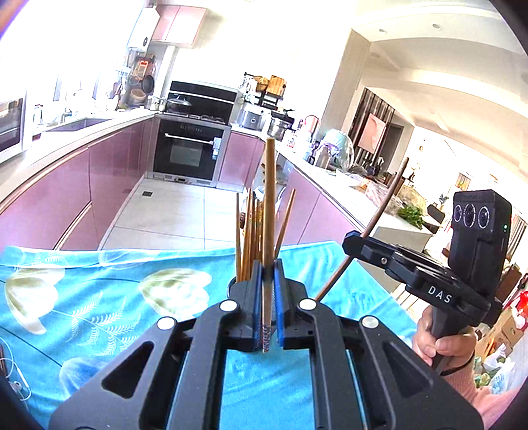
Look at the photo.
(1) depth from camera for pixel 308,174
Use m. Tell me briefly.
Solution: It's 1.18 m away.
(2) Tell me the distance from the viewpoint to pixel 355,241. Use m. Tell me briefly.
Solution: I'd estimate 0.16 m.
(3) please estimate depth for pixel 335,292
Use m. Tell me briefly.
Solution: Somewhere near 0.43 m.
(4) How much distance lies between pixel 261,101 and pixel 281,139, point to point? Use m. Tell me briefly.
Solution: Around 0.90 m, point to point.
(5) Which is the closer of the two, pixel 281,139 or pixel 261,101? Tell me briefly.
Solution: That's pixel 281,139.
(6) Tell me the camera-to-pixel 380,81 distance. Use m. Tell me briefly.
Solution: The camera is 2.31 m from pixel 380,81.
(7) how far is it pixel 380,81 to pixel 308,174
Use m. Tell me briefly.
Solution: 2.63 m
